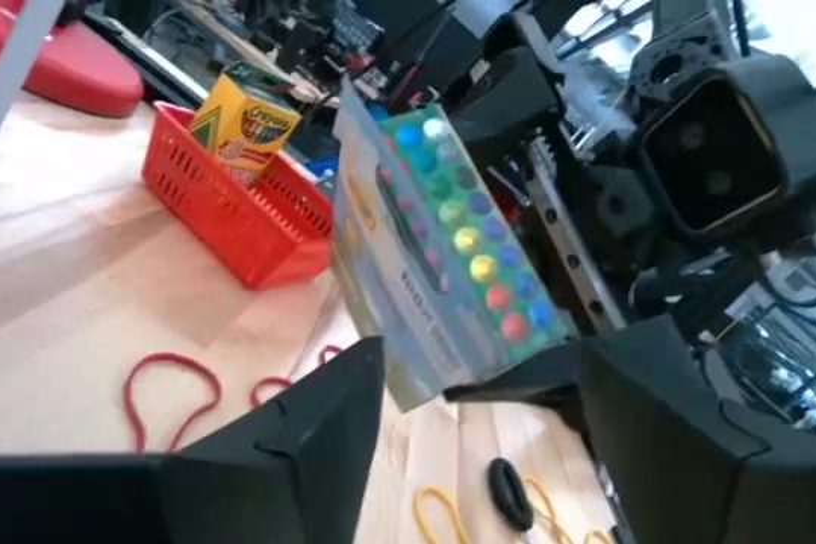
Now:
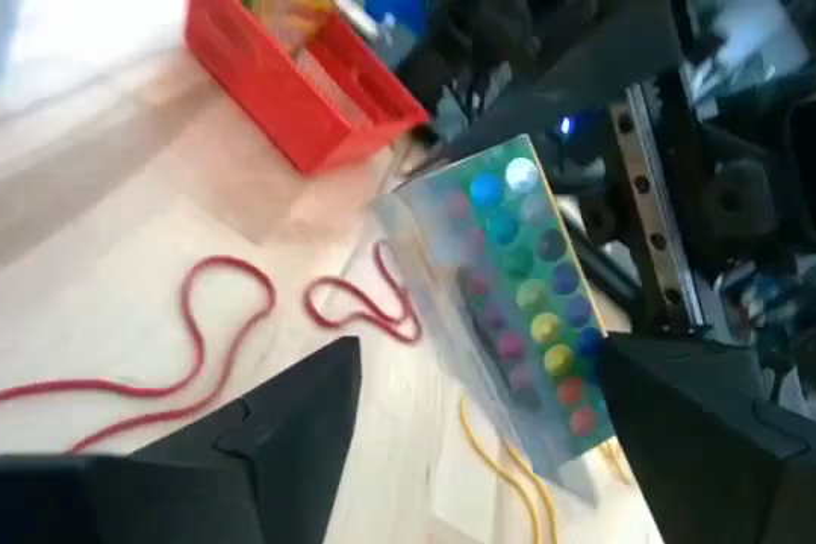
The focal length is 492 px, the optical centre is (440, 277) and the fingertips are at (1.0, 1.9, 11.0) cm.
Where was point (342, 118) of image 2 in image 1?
[288, 232]
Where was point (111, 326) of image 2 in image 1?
[51, 410]
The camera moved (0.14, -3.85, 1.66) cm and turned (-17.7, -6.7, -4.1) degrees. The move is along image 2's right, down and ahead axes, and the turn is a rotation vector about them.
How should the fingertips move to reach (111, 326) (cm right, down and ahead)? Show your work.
Same point in image 1: (51, 410)
Lens distortion: small
With the camera's turn undone = (51, 410) rotated by (17.7, 6.7, 4.1) degrees = (143, 228)
Parallax in y = 228 − 326 = -98 px
Pixels from centre = 228 − 277 = -49 px
Depth = (focal length × move down − pixels from centre × move ahead) / parallax = (492 × (-3.85) − (-49) × 1.66) / (-98) = (-1894.2 − (-81.34)) / (-98) = -1812.86 / (-98) = 18.5 cm
Right of the camera = (x − centre x) × depth / focal length = (111 − 440) × 18.5 / 492 = -12.4 cm
Down from the camera = (y − centre y) × depth / focal length = (326 − 277) × 18.5 / 492 = 1.8 cm
From the fingertips = (right, down, depth) − fingertips = (-12.4, 1.8, 18.5) − (1.0, 1.9, 11.0) = (-13.4, -0.1, 7.5) cm
If I closed now, would that point be between the fingertips? no
